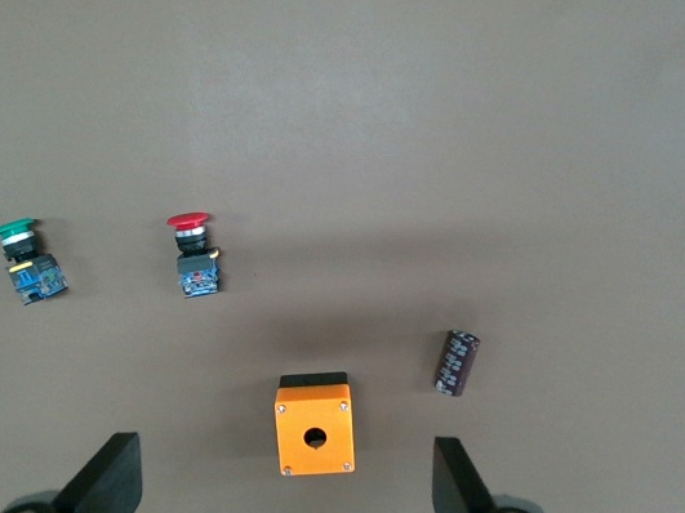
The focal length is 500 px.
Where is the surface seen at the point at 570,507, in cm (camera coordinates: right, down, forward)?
(26.2, 28.9, 57.3)

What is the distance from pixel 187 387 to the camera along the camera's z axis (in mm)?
524

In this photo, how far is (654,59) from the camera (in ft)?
1.572

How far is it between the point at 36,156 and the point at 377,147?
0.329m

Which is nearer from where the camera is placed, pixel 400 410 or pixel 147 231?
pixel 147 231

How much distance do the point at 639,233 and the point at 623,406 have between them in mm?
191

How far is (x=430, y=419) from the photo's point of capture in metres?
0.543

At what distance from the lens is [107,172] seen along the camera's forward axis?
0.477 meters

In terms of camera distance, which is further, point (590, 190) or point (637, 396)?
point (637, 396)

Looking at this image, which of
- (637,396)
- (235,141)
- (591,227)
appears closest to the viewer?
(235,141)

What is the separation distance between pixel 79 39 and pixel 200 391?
0.364m

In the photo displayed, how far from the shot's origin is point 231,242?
496 millimetres

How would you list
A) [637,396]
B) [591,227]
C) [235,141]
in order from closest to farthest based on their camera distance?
[235,141], [591,227], [637,396]

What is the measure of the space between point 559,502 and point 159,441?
458 millimetres

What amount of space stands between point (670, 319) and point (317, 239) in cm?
37.9

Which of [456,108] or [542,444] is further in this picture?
[542,444]

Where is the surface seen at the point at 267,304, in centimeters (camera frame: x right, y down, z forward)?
(-7.7, 5.0, 51.0)

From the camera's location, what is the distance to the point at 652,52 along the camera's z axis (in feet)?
1.568

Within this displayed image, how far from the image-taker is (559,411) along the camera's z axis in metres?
0.548

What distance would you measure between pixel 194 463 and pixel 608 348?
466mm

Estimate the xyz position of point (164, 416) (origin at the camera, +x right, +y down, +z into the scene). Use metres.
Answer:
(-0.194, 0.175, 0.530)

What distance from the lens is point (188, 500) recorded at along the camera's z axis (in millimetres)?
551

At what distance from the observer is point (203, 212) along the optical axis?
0.489 metres
